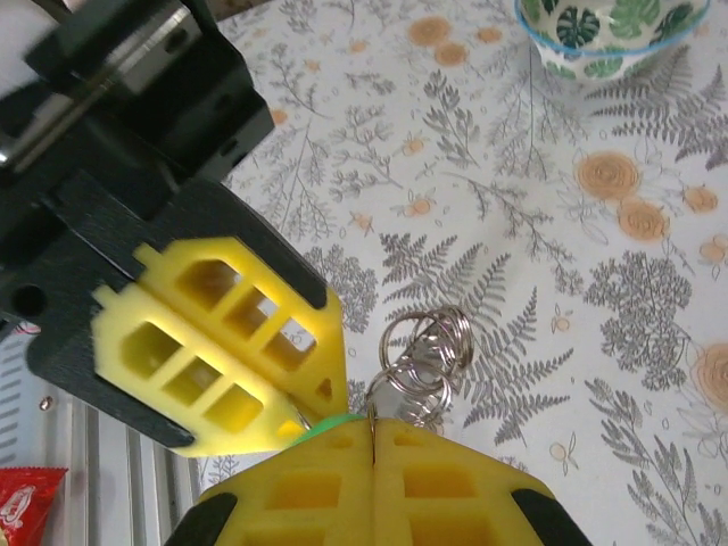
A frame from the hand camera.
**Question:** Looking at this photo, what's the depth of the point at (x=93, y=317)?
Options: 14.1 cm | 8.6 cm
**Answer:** 8.6 cm

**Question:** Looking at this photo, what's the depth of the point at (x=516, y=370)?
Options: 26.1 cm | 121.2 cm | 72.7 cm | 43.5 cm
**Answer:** 26.1 cm

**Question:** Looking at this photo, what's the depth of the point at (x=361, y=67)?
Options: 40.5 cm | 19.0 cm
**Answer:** 40.5 cm

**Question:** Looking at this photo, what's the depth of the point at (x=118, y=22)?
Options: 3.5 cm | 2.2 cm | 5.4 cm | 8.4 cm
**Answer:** 8.4 cm

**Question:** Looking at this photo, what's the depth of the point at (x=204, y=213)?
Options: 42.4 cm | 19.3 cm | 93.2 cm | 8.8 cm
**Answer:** 8.8 cm

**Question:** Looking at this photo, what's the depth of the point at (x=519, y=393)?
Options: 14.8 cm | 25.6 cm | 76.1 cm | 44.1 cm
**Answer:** 25.6 cm

